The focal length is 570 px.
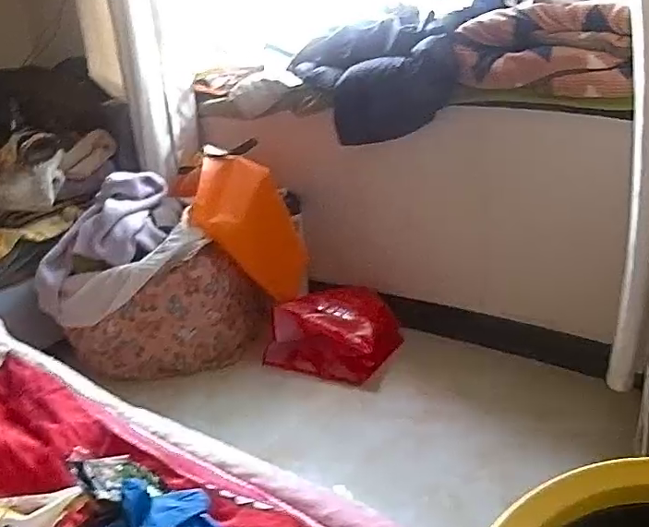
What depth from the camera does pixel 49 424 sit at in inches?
14.97

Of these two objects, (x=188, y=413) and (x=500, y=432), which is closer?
(x=500, y=432)

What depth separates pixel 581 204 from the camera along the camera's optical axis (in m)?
1.241

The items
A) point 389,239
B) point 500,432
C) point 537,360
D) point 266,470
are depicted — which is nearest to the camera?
point 266,470

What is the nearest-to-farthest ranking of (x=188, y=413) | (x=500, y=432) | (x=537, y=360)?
(x=500, y=432) < (x=188, y=413) < (x=537, y=360)

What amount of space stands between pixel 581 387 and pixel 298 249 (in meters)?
0.842

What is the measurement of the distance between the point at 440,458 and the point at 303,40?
1.482 metres

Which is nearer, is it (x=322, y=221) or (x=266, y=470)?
(x=266, y=470)

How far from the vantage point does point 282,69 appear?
1.770 m

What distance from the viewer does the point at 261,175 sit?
1.521 metres

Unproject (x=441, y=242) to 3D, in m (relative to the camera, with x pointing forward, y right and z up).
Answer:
(1.507, 0.315, 0.065)

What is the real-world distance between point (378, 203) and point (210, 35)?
3.182 ft

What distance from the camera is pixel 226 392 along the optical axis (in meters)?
1.399

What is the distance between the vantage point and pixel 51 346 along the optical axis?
1635 mm

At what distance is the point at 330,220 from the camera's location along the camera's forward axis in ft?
5.539

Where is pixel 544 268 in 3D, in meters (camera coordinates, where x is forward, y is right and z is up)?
(1.354, 0.552, 0.012)

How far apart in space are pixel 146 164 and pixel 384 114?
83.1 cm

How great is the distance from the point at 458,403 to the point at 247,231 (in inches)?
27.12

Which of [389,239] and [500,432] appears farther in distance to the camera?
[389,239]

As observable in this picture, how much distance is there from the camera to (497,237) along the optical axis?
4.613ft

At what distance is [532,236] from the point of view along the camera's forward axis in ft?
4.419

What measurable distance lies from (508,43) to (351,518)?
1.223 m

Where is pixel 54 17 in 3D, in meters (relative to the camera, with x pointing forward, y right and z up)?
(2.200, -1.130, 1.193)
